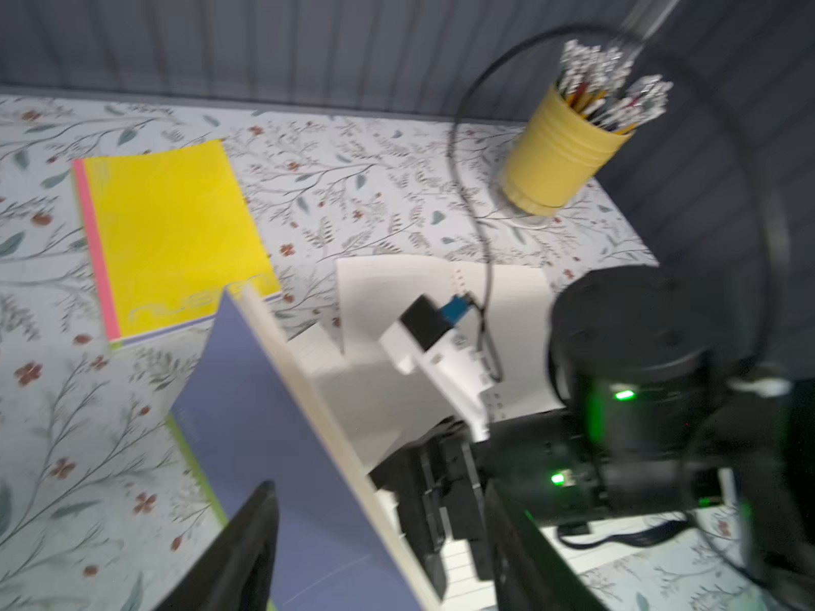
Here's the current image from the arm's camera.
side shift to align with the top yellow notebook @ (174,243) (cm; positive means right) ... -20.8
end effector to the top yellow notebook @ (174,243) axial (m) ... 0.275
